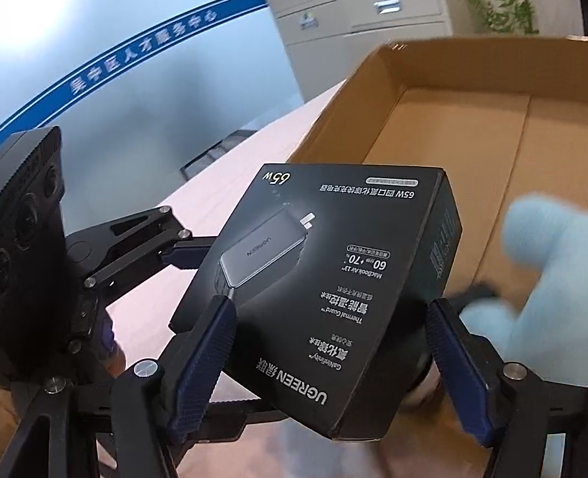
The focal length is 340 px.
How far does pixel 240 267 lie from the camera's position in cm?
13.1

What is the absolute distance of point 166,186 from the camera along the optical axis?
145.2 centimetres

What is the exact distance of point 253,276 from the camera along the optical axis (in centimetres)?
12.5

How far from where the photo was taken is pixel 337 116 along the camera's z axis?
0.340 m

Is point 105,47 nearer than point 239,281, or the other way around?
point 239,281

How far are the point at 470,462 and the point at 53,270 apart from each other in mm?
257

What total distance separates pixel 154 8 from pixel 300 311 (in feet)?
4.345

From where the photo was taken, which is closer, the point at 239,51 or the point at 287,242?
the point at 287,242

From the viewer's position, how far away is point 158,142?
1348mm

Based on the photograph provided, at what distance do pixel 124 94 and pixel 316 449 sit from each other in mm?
1401

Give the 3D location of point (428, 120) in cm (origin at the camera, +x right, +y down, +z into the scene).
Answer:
(14.8, -13.2, 33.9)

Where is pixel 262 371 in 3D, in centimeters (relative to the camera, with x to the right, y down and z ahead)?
(-1.2, 4.5, 11.0)

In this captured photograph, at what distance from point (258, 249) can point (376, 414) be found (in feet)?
0.248

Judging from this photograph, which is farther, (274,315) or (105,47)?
(105,47)

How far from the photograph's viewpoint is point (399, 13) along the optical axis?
2.782 feet

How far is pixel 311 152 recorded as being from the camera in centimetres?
33.0

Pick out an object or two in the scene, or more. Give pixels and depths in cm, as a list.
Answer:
- carton (380,74): 36.3 cm

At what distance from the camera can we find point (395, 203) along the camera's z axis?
0.112m
